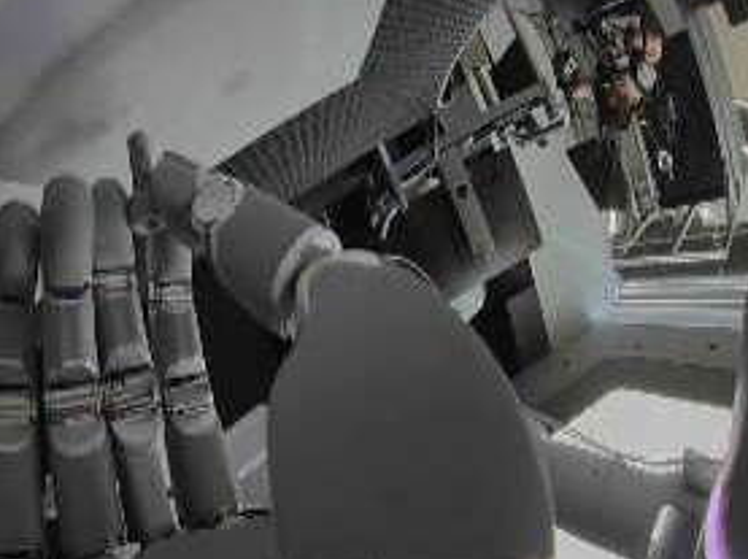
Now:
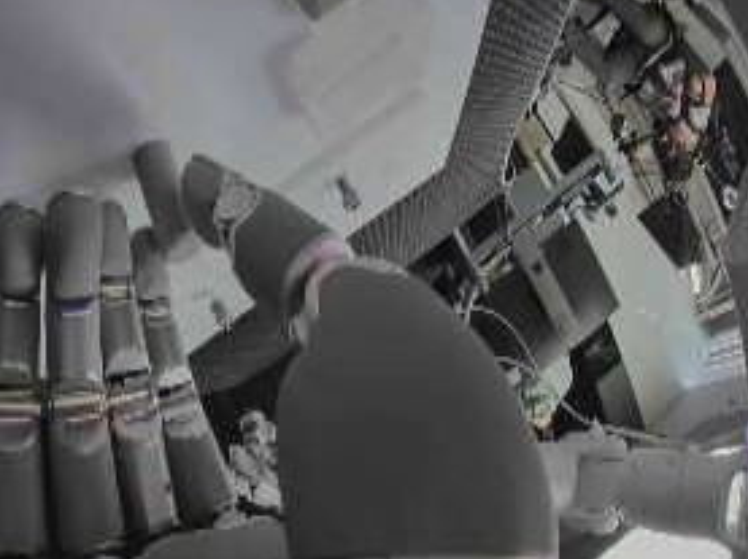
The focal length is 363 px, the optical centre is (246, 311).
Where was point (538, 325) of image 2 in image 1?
[456, 248]
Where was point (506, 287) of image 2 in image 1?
[426, 206]
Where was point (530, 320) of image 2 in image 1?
[447, 241]
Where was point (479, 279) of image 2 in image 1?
[399, 194]
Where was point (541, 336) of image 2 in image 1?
[458, 259]
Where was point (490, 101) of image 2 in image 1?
out of view
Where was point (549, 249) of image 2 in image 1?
[476, 170]
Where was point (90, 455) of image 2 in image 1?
moved
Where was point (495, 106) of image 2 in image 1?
[446, 3]
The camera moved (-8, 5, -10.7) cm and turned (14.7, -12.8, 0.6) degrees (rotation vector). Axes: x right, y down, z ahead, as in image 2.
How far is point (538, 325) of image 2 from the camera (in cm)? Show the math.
In image 1: (456, 248)
Lens distortion: too large to triangulate
Depth ≈ 101.7 cm
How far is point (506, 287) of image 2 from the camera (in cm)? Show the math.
In image 1: (426, 206)
Lens distortion: too large to triangulate
Depth ≈ 110.0 cm
